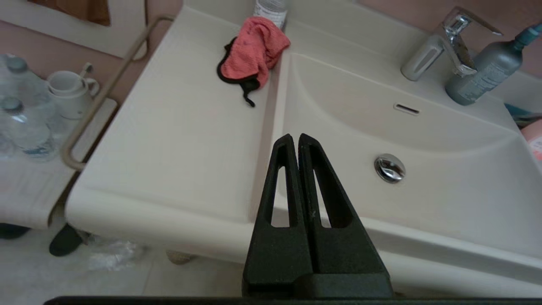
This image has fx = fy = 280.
Give me the range from the camera to the towel at <253, 53>. -> 50.9 cm
Need to know the nearer one: pixel <95, 39> or pixel <416, 223>. -> Pixel <416, 223>
Which of pixel <501, 62> and pixel <436, 252> is the camera farther from? -> Pixel <501, 62>
What's the depth to pixel <466, 156>? -> 63.4 cm
Distance of pixel <436, 252> relative to the towel at <253, 53>? -> 44.2 cm
